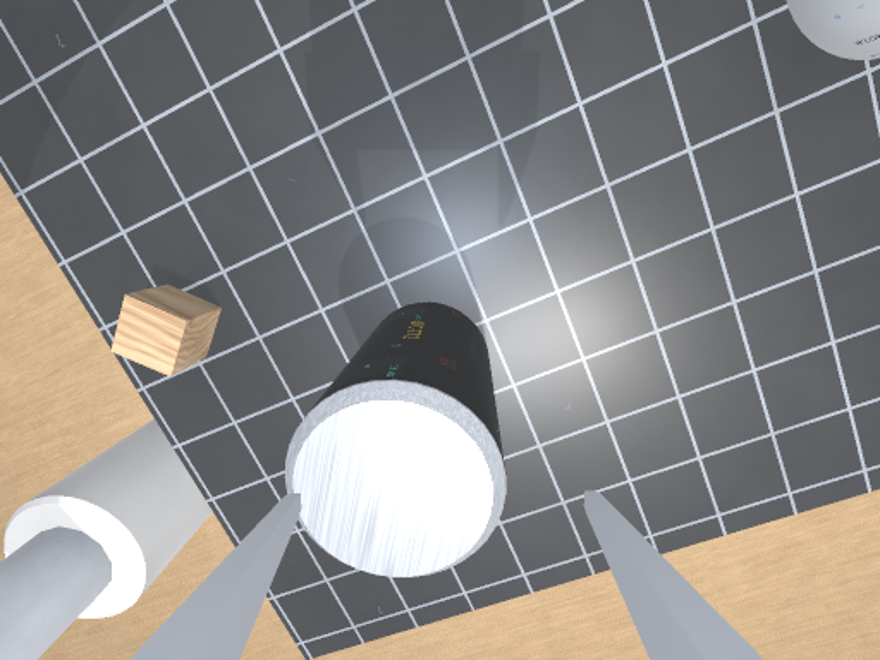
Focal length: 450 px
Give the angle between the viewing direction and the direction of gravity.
15 deg.

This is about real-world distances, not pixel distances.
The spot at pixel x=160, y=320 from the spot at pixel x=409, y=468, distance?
16 cm.

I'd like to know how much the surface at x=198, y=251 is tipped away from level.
0 deg.

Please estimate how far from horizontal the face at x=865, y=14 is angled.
86 deg.

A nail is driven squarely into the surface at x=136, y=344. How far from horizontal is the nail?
90 deg.

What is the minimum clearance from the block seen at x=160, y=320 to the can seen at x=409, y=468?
8 cm.

